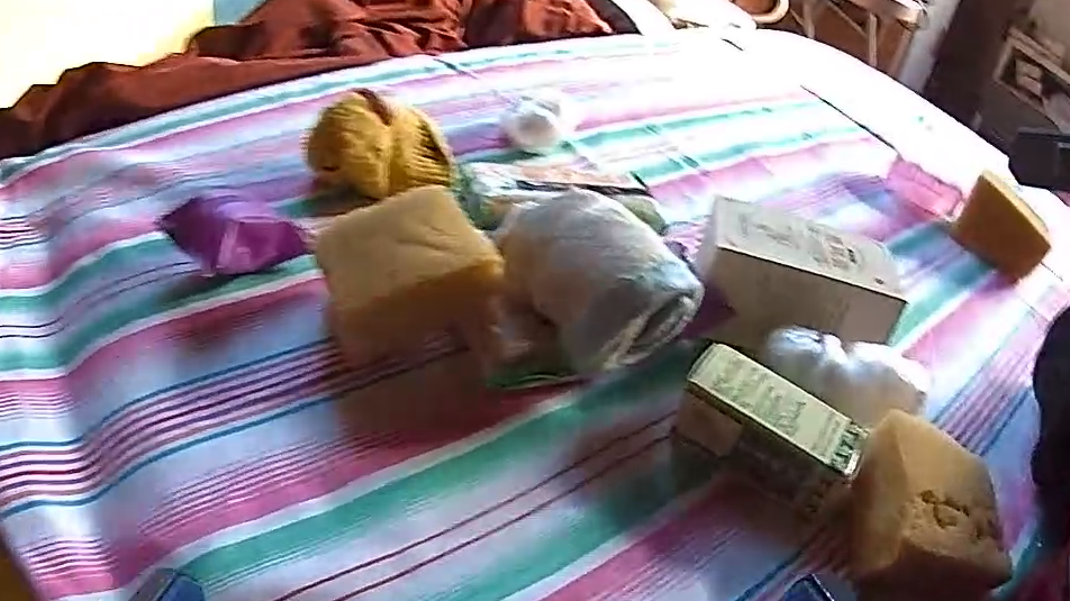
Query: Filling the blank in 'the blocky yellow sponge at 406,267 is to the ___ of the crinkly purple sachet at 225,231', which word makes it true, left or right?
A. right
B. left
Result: A. right
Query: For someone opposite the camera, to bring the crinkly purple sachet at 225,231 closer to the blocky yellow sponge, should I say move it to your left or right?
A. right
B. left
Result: B. left
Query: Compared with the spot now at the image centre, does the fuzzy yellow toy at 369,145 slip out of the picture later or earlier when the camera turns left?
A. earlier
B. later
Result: B. later
